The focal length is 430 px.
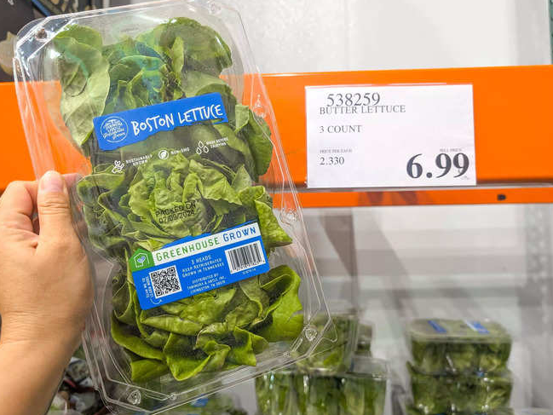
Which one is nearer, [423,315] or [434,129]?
[434,129]

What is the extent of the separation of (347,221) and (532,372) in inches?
32.9

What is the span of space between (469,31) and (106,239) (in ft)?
4.84

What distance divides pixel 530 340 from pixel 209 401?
113cm

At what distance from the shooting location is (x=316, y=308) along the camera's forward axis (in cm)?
59

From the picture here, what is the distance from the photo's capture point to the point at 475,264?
1.52m

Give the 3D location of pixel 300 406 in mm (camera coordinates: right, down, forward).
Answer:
(61, 514, 1109)

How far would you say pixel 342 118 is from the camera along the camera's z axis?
0.67m

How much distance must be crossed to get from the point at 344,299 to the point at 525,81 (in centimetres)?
99

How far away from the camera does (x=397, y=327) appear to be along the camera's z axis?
1528 millimetres

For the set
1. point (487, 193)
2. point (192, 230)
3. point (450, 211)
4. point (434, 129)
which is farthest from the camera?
point (450, 211)

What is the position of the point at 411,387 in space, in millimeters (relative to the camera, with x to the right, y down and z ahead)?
(388, 515, 1233)

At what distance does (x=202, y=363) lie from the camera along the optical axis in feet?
1.62

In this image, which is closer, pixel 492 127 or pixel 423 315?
pixel 492 127

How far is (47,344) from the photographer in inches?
20.9

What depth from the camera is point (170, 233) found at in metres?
0.50

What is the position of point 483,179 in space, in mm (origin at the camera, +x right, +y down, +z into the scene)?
(323, -44, 672)

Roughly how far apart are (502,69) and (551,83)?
0.08m

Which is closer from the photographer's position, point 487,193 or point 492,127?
point 492,127

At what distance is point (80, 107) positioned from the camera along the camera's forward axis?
0.53 meters

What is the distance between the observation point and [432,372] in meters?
1.19

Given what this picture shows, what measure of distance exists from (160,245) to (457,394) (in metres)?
1.01

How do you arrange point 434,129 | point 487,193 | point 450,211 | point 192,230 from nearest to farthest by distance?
point 192,230 → point 434,129 → point 487,193 → point 450,211
